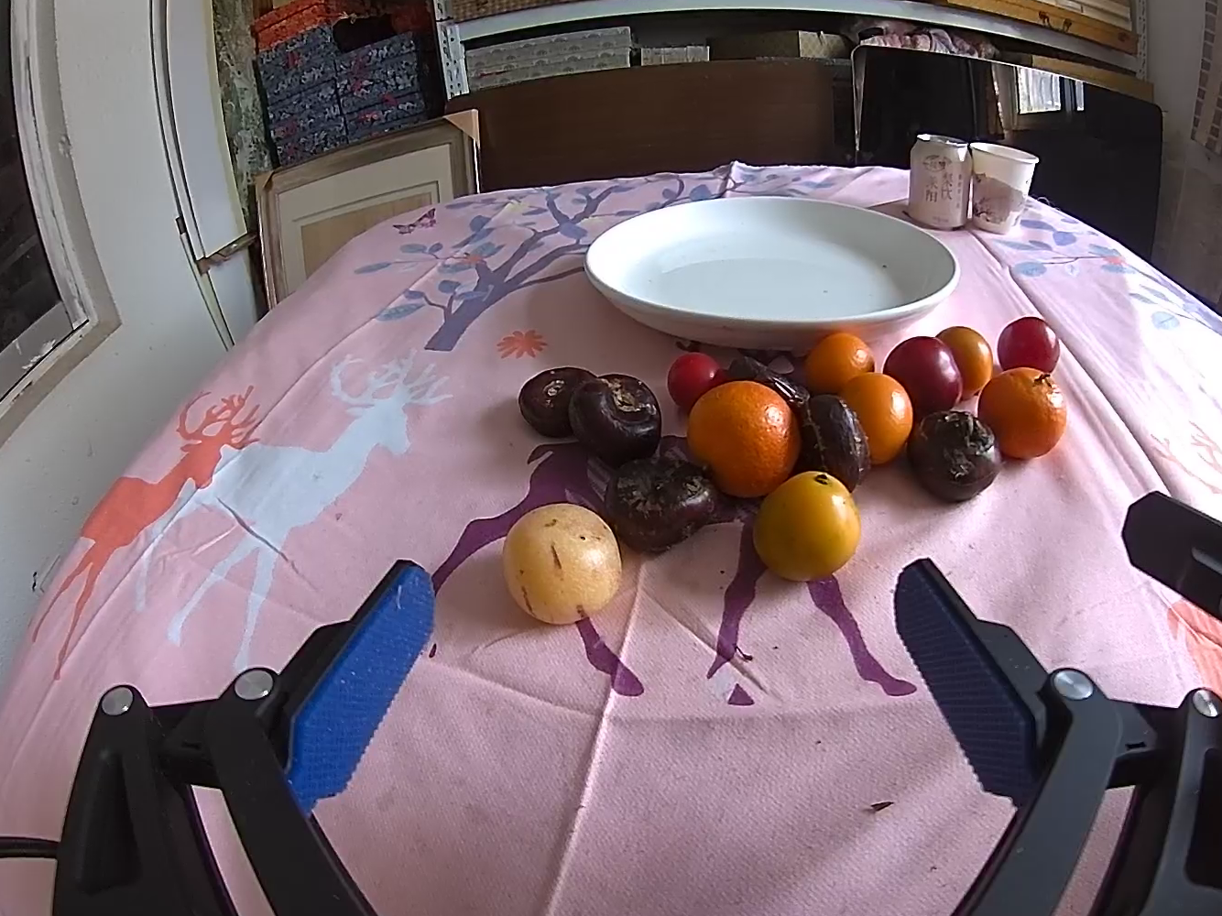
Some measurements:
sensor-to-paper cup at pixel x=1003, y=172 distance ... 44.1 centimetres
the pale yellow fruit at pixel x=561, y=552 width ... 3.9 centimetres
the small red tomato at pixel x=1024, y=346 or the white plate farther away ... The white plate
